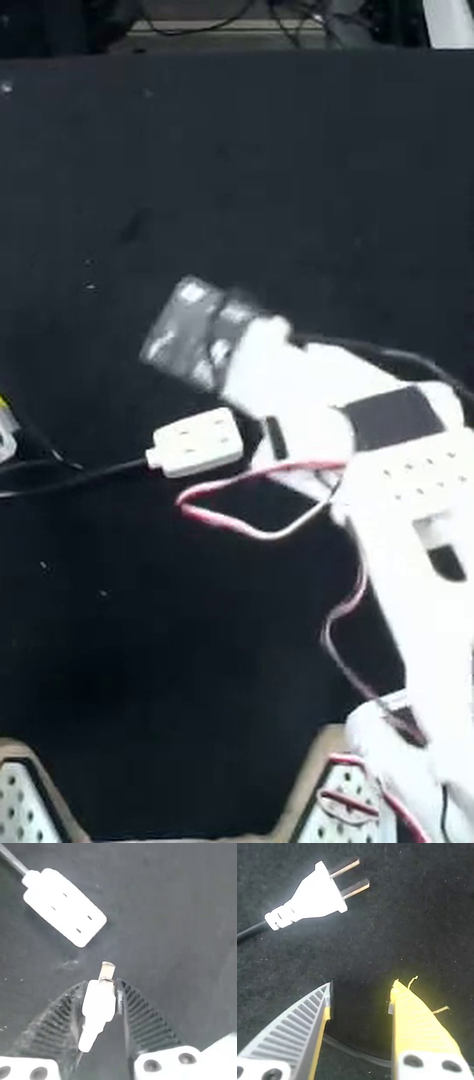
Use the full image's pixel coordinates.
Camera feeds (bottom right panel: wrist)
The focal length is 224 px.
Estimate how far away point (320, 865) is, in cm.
10.3
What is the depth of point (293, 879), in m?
0.117
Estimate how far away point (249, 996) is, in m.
0.121
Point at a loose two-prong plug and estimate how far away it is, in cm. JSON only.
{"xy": [313, 895], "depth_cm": 10.7}
